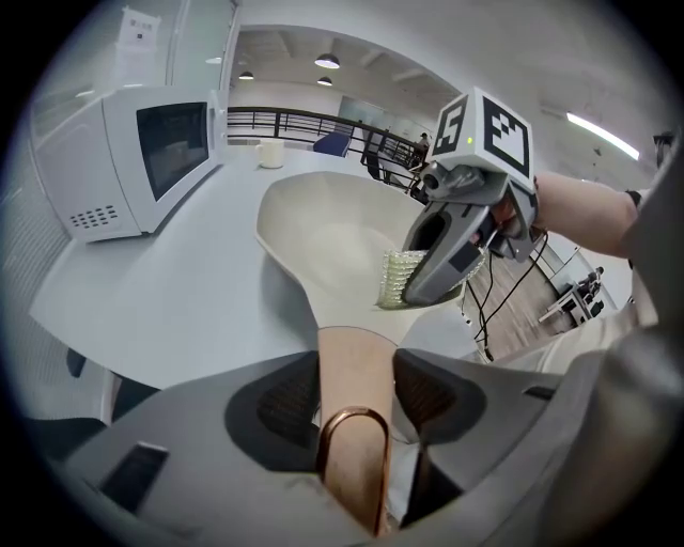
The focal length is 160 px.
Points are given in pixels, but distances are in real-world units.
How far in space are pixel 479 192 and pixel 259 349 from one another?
251 mm

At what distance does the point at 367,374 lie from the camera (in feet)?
0.265

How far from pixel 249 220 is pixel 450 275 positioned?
1.106ft

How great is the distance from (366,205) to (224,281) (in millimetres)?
298

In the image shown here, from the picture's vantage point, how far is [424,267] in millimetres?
125

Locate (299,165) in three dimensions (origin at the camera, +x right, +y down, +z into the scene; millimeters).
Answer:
(-209, -405, 551)

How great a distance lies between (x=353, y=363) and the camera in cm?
8.4

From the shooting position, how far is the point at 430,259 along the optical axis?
123 millimetres

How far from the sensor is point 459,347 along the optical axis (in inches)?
8.35

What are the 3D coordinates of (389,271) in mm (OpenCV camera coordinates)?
(32, 3, 137)

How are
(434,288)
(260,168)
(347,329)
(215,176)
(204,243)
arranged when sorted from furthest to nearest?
1. (260,168)
2. (215,176)
3. (204,243)
4. (434,288)
5. (347,329)

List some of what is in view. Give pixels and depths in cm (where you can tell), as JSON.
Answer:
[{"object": "pan handle", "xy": [353, 374]}, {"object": "scrubber", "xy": [399, 277], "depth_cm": 13.7}]

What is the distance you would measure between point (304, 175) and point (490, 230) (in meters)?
0.277

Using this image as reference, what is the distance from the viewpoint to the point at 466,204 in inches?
4.25

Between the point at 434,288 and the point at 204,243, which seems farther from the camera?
the point at 204,243

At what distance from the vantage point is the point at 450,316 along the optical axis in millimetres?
250

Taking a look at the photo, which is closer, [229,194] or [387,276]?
[387,276]

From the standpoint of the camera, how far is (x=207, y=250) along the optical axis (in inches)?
8.10
